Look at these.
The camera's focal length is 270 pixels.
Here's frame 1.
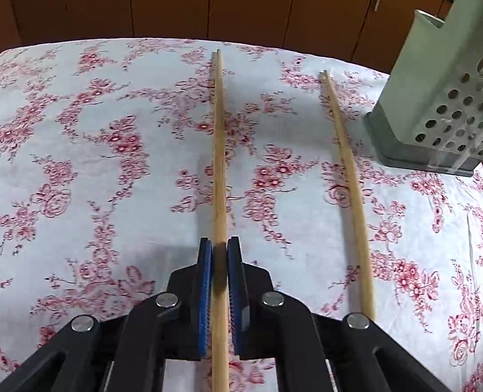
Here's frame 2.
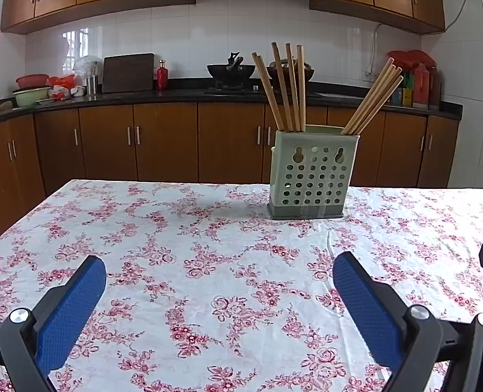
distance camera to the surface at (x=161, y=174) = 63 inches
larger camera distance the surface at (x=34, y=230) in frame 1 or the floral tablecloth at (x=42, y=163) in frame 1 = The floral tablecloth at (x=42, y=163) in frame 1
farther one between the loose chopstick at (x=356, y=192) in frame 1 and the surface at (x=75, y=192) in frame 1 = The loose chopstick at (x=356, y=192) in frame 1
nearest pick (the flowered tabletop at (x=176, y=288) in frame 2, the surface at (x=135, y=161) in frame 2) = The flowered tabletop at (x=176, y=288) in frame 2
